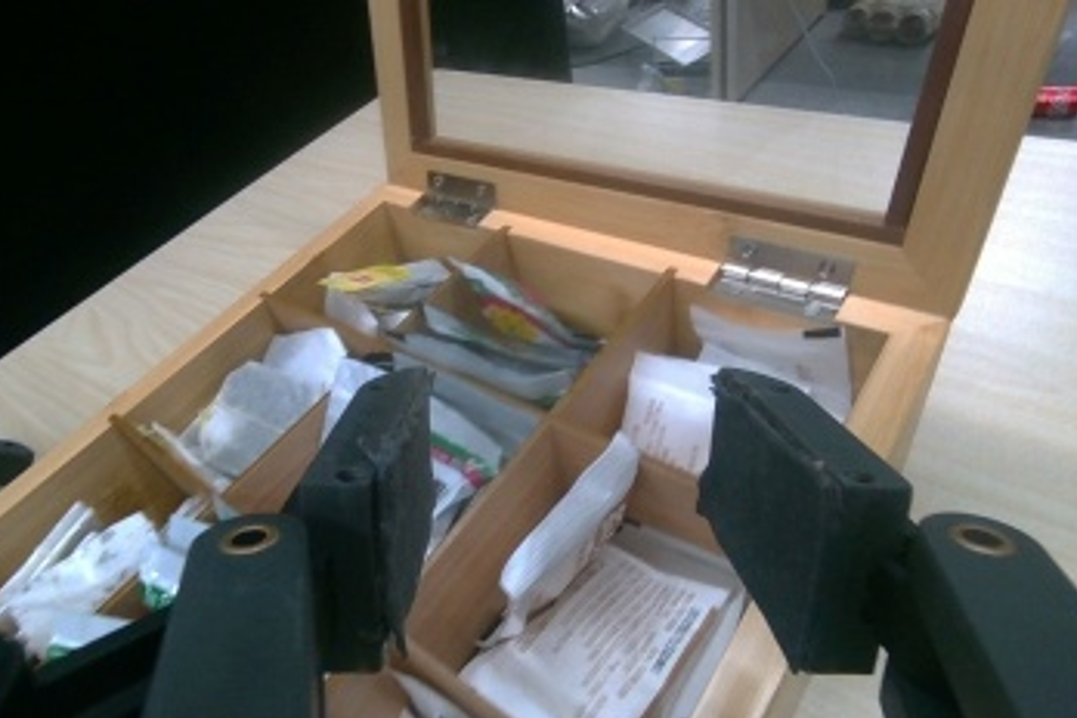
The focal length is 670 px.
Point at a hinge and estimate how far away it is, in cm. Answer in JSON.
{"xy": [790, 280], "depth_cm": 20.5}
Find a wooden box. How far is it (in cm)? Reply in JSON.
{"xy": [657, 190], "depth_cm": 22.6}
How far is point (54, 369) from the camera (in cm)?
39.2
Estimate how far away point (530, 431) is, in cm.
19.0
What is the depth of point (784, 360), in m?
0.208
